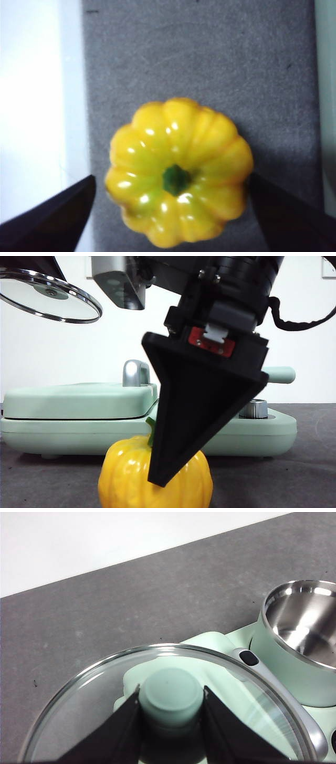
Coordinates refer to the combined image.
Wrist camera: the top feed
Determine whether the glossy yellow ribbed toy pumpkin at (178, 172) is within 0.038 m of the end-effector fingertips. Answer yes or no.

Yes.

